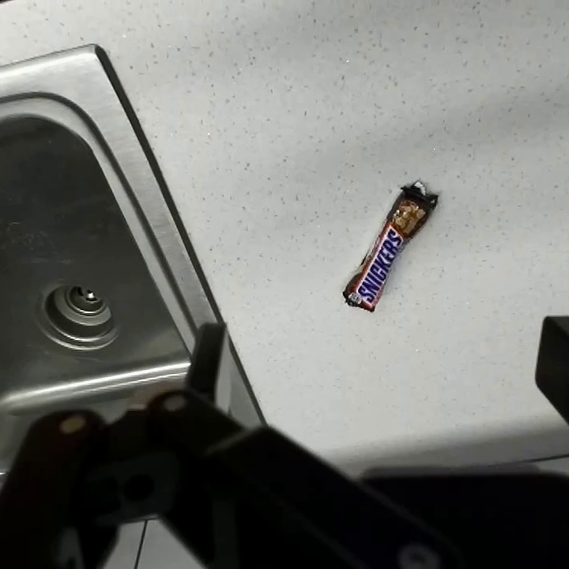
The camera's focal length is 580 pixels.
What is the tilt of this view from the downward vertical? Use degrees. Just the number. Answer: 35
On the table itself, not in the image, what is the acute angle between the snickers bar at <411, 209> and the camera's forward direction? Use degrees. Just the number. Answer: 25
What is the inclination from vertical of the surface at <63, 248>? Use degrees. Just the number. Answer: 88
